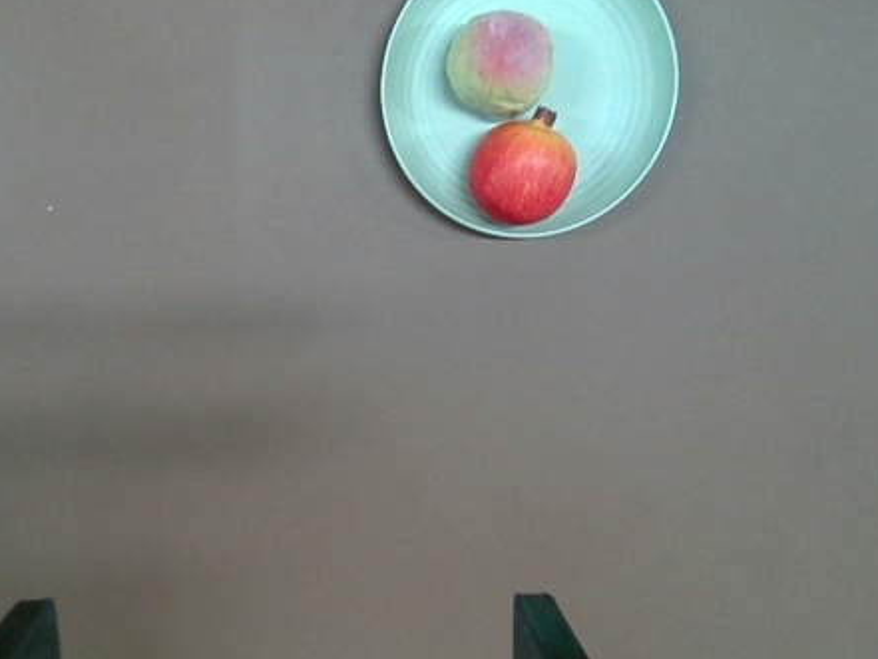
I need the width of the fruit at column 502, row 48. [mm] roughly 75 millimeters
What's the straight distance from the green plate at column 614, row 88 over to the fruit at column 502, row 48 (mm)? roughly 116 millimeters
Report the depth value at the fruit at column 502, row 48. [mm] roughly 539 millimeters
